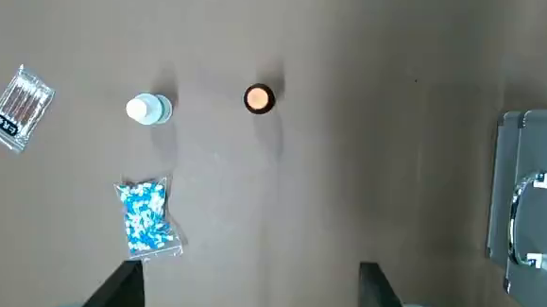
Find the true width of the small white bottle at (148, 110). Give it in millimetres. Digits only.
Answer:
46
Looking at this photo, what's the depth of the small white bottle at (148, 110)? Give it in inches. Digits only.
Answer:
20.5
